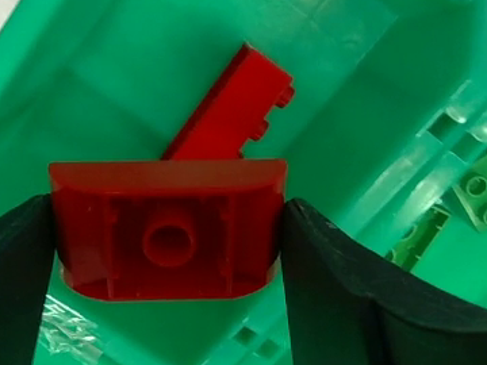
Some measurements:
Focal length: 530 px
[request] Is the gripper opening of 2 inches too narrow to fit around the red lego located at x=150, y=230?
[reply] no
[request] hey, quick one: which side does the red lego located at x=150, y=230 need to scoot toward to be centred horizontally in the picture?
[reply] right
